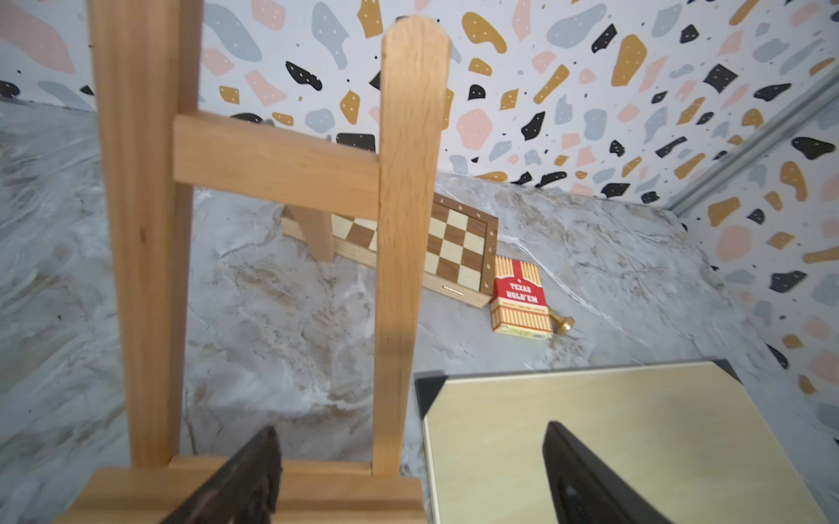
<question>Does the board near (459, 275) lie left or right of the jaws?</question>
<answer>right</answer>
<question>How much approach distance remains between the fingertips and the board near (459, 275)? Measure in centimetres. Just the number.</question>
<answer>22.2</answer>
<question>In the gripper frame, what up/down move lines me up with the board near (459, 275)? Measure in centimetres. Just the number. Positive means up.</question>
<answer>-6.4</answer>
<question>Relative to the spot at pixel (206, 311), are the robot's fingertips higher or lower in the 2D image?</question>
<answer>lower</answer>
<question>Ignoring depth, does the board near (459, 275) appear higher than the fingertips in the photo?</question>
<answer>yes</answer>
